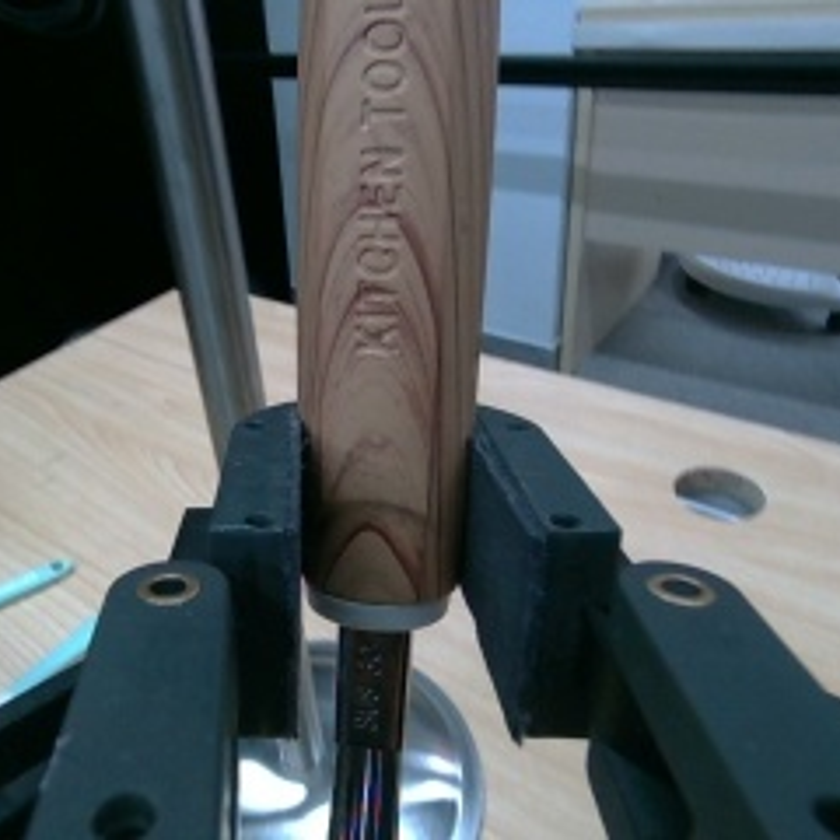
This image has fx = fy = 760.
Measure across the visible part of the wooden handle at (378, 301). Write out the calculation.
Real span: about 2.3 cm
Edges: (298, 300), (480, 303)
Apparent span = sqrt((480 - 298)^2 + (303 - 300)^2) = 182 px
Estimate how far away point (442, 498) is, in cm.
9.7
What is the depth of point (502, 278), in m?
1.66
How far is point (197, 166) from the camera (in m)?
0.18
